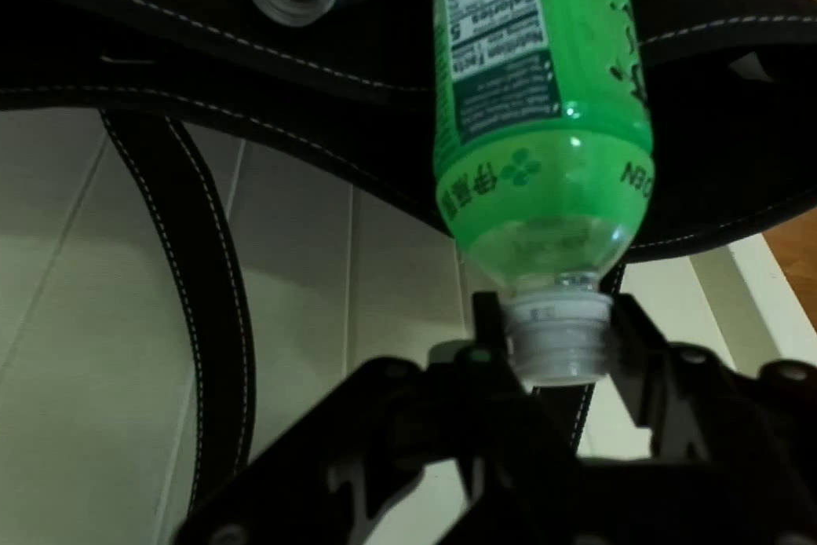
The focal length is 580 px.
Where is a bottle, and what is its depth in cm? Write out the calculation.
Location: (544, 139)
Opposite edges: (437, 184), (653, 184)
Size in the image = 653 - 437 = 216 px
Real size ≈ 5.8 cm
Distance from the camera = focal length × real size / size in the image = 580 × 5.8 / 216 = 15.6 cm
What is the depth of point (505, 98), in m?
0.147
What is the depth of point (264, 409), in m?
0.311
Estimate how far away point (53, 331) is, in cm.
29.8
